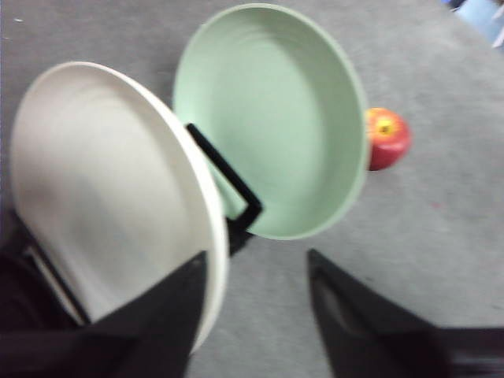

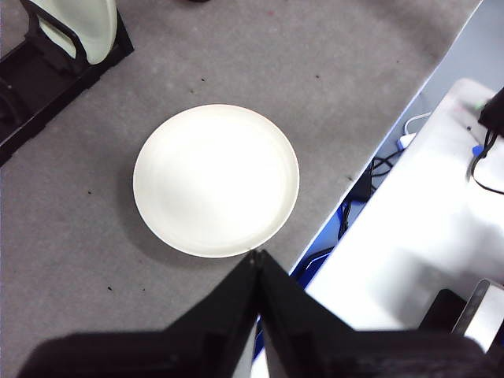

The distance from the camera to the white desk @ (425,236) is 17.2 in.
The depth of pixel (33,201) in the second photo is 17.4 in.
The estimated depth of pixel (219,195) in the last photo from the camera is 17.5 in.
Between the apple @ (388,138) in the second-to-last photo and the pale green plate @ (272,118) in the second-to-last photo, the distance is 7.0 in.
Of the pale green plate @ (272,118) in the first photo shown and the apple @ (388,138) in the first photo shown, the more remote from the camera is the apple.
